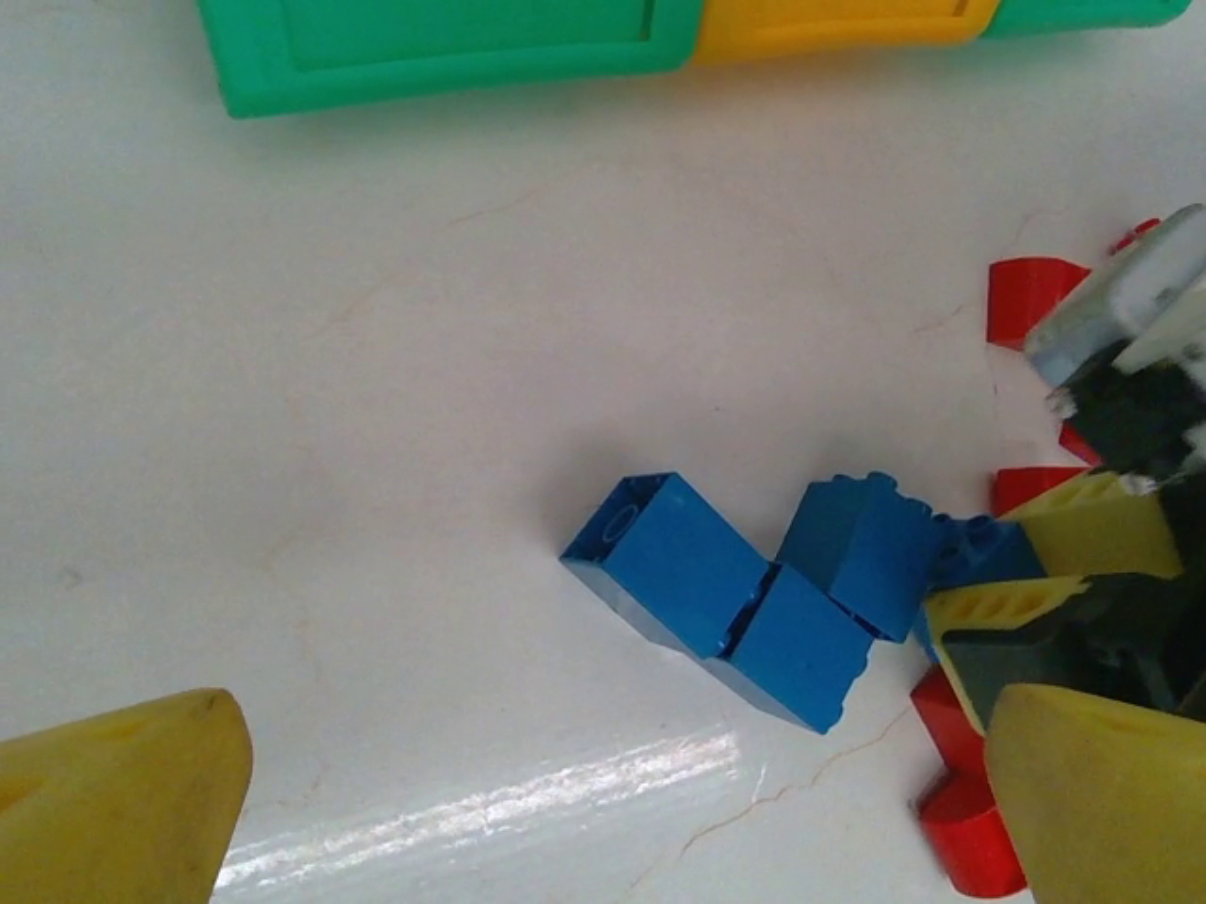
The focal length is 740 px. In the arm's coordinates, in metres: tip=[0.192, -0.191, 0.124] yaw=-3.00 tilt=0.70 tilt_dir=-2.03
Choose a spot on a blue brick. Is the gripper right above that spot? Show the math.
Blue brick: pixel (660, 554)
Spot straight below the gripper: (435, 630)
Error right in the picture ≈ 0.049 m
Error up in the picture ≈ 0.019 m
Picture right, in the arm's axes = (cos(yaw), sin(yaw)) = (cos(-3.00), sin(-3.00)) = (-0.990, -0.141)
Picture up, in the arm's axes = (-sin(yaw), cos(yaw)) = (0.141, -0.990)
Move = error right × picture right + error up × picture up = 0.049 × (-0.990, -0.141) + 0.019 × (0.141, -0.990) = (-0.046, -0.026) m
Goal = tip + move = (0.192, -0.191) + (-0.046, -0.026) = (0.146, -0.217) m
Length of the move = √((-0.046)² + (-0.026)²) = 0.053 m
Lined up (within 0.02 m)? 0.053 ≥ 0.02, so no
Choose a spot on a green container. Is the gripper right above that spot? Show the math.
Green container: pixel (287, 55)
Spot straight below the gripper: (435, 630)
Error right in the picture ≈ -0.041 m
Error up in the picture ≈ 0.125 m
Picture right, in the arm's axes = (cos(yaw), sin(yaw)) = (cos(-3.00), sin(-3.00)) = (-0.990, -0.141)
Picture up, in the arm's axes = (-sin(yaw), cos(yaw)) = (0.141, -0.990)
Move = error right × picture right + error up × picture up = -0.041 × (-0.990, -0.141) + 0.125 × (0.141, -0.990) = (0.058, -0.118) m
Goal = tip + move = (0.192, -0.191) + (0.058, -0.118) = (0.250, -0.309) m
Length of the move = √(0.058² + (-0.118)²) = 0.131 m
Lined up (within 0.02 m)? 0.131 ≥ 0.02, so no
